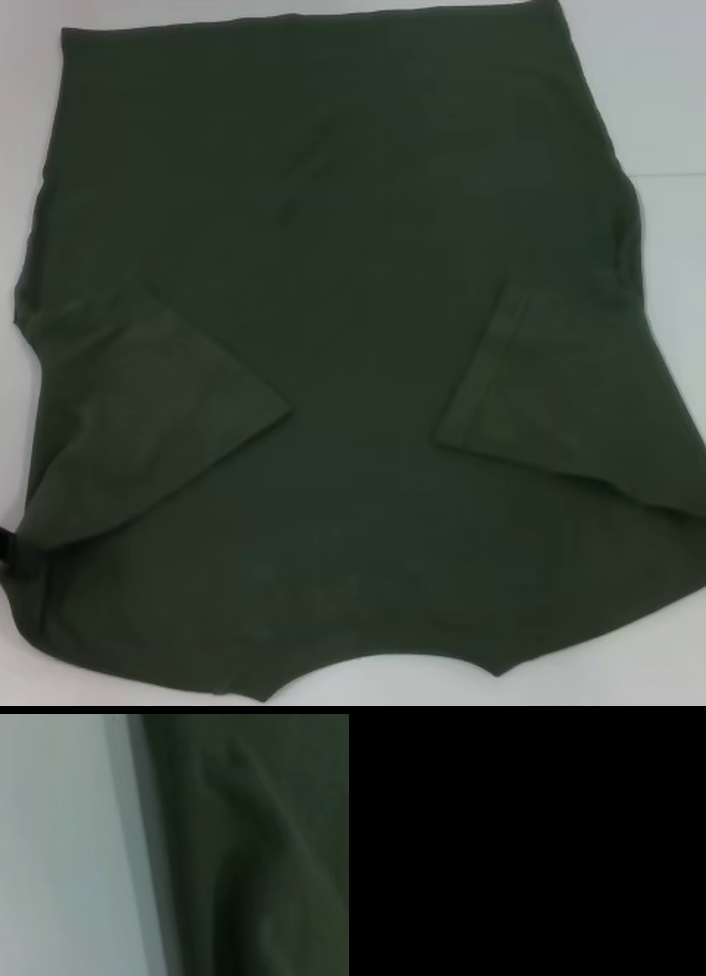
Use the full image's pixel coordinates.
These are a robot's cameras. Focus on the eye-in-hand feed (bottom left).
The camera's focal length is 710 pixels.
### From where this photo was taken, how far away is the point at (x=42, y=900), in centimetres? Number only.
17.7

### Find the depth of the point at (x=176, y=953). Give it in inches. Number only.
7.9

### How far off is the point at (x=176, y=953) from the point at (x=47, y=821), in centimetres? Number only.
5.2

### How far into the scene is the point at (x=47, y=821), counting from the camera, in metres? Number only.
0.184

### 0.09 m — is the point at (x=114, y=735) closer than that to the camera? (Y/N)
N

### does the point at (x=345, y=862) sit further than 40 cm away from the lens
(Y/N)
N

